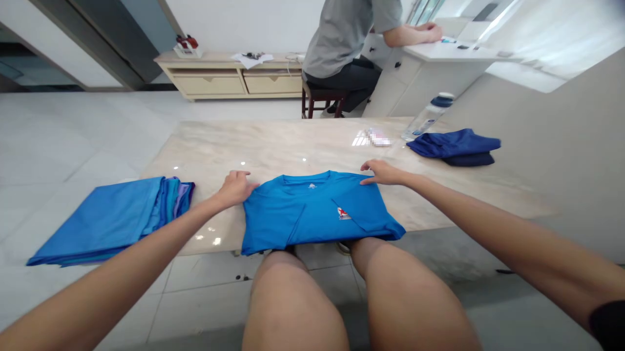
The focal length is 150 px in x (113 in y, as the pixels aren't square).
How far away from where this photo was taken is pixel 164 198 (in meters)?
0.386

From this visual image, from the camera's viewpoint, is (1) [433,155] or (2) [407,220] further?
(1) [433,155]

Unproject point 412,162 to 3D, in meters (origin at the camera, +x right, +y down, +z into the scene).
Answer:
(0.407, -0.074, 0.606)

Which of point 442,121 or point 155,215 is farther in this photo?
point 442,121

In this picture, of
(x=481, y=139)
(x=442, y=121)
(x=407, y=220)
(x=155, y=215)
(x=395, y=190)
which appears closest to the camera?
(x=155, y=215)

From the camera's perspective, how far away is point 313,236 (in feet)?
1.296

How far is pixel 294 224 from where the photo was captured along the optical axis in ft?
1.334

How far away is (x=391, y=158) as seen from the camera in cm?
62.6

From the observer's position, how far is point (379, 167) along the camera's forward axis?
42.6 centimetres

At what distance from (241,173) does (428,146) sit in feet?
2.285

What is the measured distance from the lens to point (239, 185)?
37.6 centimetres

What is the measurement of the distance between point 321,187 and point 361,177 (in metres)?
0.145

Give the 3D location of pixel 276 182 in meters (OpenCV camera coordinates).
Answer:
(-0.106, 0.025, 0.488)

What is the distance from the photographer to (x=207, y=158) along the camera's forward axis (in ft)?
1.872

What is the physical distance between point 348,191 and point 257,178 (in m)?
0.297

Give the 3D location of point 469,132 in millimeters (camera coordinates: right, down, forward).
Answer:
(640, -233, 609)

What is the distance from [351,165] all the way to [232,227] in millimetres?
455

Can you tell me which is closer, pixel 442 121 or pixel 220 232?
pixel 220 232

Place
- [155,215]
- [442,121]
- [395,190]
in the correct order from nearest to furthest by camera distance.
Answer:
[155,215] < [395,190] < [442,121]

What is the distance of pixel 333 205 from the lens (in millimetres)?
447

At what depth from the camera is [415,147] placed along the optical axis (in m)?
0.626

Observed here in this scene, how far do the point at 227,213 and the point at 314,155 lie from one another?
39.3cm

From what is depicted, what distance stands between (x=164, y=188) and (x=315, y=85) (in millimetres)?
1084
